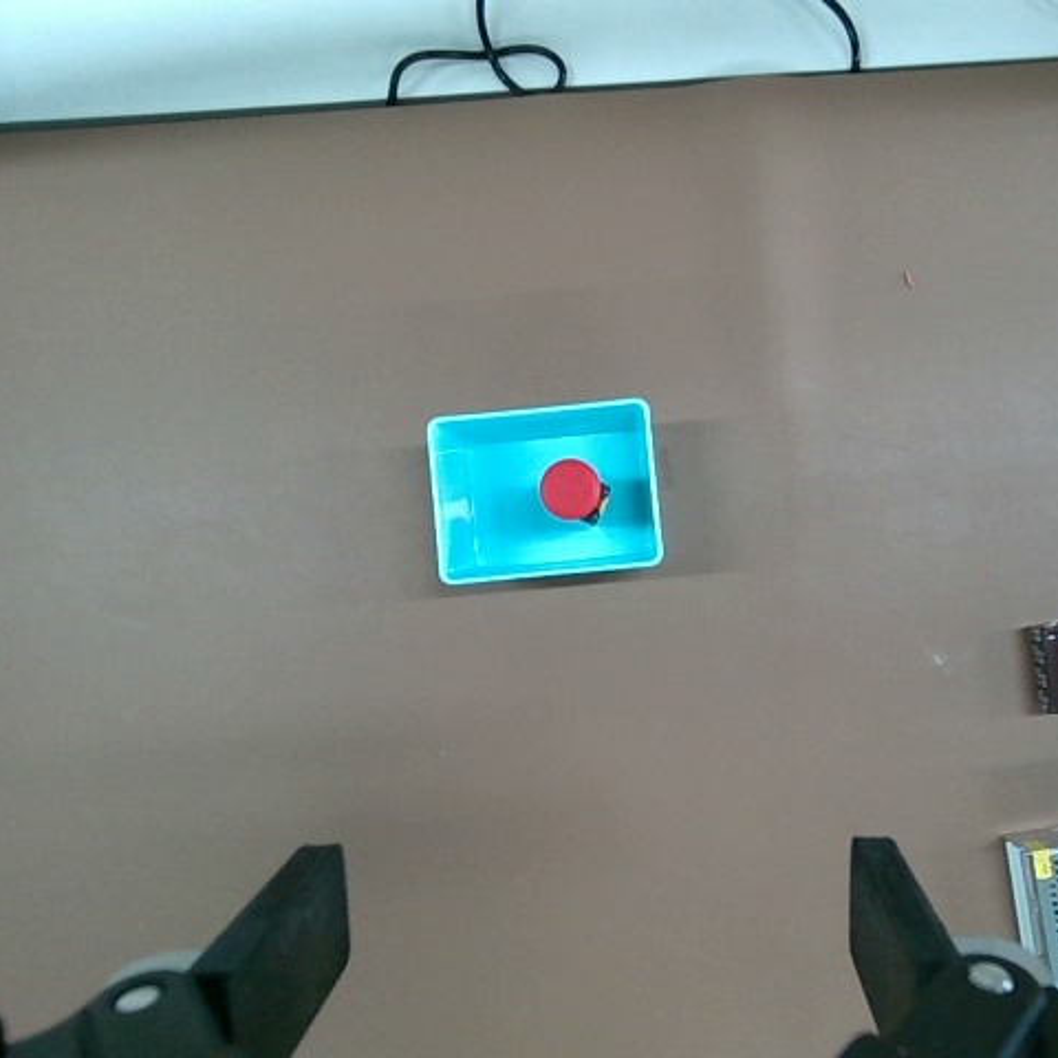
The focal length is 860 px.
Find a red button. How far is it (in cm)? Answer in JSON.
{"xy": [574, 488], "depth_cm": 53.3}
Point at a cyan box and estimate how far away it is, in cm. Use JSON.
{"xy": [543, 422], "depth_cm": 57.2}
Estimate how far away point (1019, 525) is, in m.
0.614
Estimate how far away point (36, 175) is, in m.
0.630
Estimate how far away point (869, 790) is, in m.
0.609
